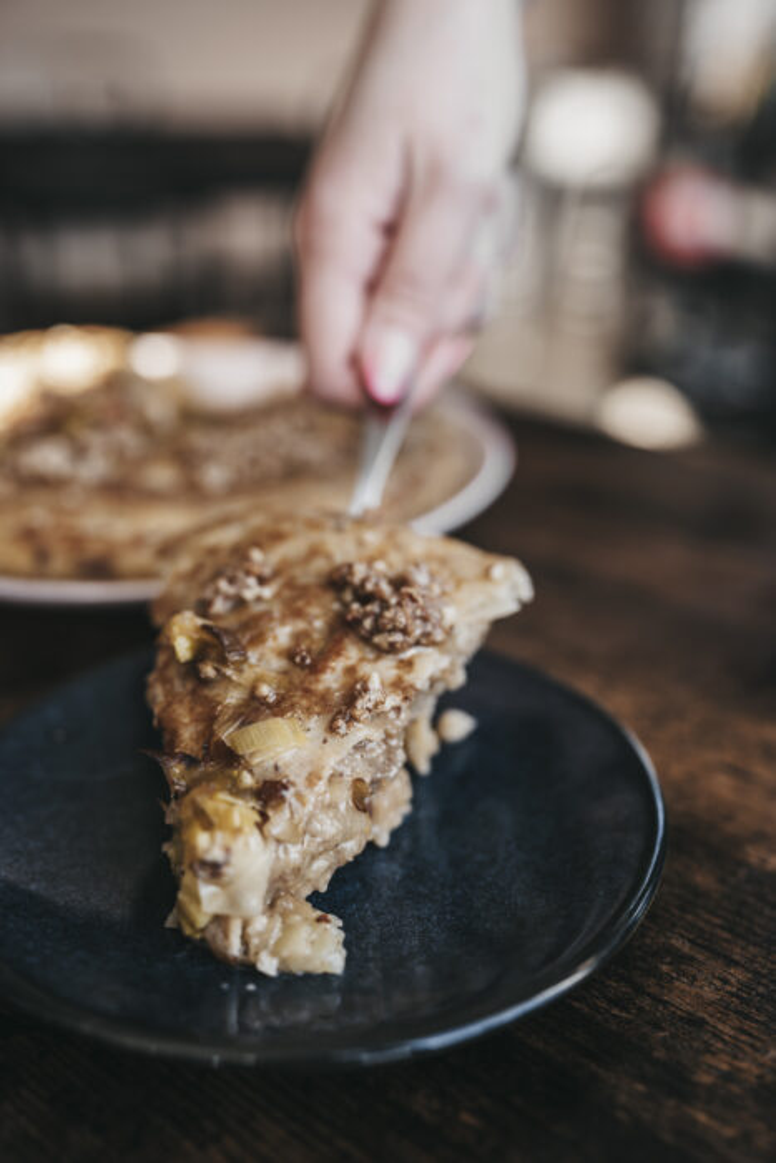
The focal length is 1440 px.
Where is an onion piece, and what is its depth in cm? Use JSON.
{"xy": [266, 738], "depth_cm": 37.3}
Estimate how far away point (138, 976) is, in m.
0.349
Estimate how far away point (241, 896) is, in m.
0.357
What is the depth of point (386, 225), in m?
0.551
